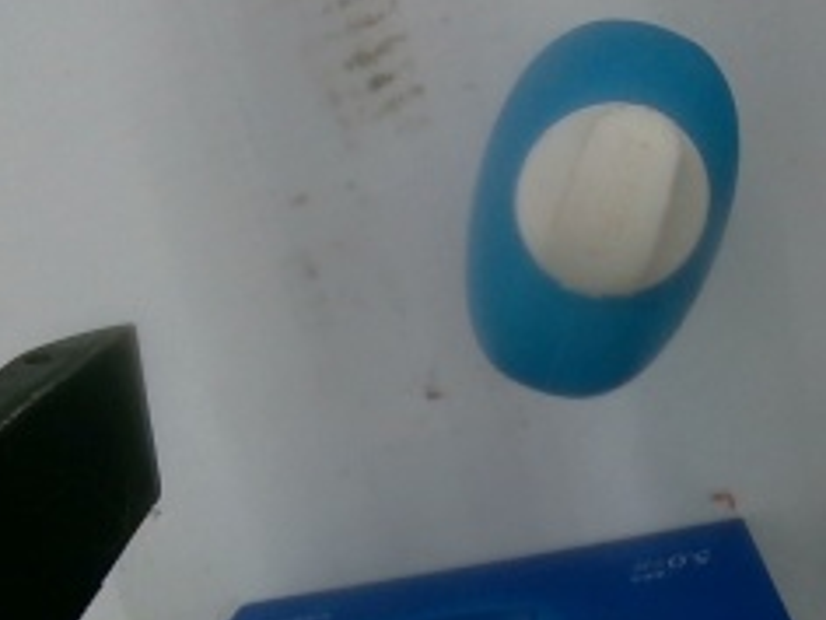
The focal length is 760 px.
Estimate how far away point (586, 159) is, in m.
0.127
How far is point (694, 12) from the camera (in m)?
0.290
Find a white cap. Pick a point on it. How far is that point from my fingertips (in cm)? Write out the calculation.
Where the fingertips would meet: pixel (513, 376), depth ≈ 11.4 cm
White cap: pixel (614, 180), depth ≈ 12.6 cm
Forward = object depth - fingertip depth = 12.6 - 11.4 = 1.2 cm
Right of the fingertips ≈ 1.8 cm
Down from the fingertips ≈ -3.2 cm
Total distance = √(forward² + right² + down²) = √(1.2² + 1.8² + (-3.2)²) = 3.9 cm
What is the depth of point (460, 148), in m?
0.314
